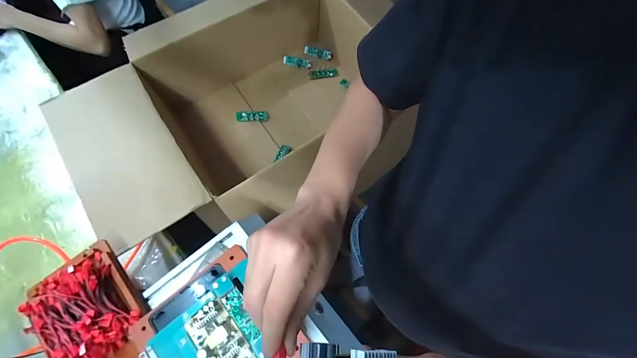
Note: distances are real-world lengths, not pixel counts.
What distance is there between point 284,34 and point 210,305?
849 mm

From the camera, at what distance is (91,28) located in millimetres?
920

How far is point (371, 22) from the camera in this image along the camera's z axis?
1.551 metres

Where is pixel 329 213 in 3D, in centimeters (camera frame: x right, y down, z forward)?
(1.1, 3.3, 26.4)

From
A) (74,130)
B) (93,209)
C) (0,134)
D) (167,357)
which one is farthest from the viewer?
(0,134)

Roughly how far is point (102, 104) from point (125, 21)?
2.157 ft

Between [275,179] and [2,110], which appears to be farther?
[2,110]

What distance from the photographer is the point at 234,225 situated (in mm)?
537

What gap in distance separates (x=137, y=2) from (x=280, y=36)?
662 mm

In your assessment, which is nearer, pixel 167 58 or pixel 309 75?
pixel 167 58

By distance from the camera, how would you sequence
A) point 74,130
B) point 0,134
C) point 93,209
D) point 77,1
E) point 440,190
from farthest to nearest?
point 77,1, point 0,134, point 74,130, point 93,209, point 440,190

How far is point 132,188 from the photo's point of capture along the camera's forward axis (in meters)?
0.587

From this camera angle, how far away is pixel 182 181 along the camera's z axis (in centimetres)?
59.6

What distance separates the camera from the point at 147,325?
0.416m

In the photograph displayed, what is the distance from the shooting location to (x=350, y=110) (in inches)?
14.72

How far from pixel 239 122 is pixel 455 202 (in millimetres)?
786

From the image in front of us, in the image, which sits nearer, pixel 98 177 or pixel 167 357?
pixel 167 357

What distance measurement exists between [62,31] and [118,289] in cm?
94.4

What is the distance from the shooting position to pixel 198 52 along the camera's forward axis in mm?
855

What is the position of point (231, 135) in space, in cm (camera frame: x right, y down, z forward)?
(-28.1, -14.0, 88.4)

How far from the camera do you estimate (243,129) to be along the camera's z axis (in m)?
0.905

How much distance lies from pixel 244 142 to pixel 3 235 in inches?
24.60

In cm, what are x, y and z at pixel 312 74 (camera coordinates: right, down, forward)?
(-2.2, -37.1, 97.3)
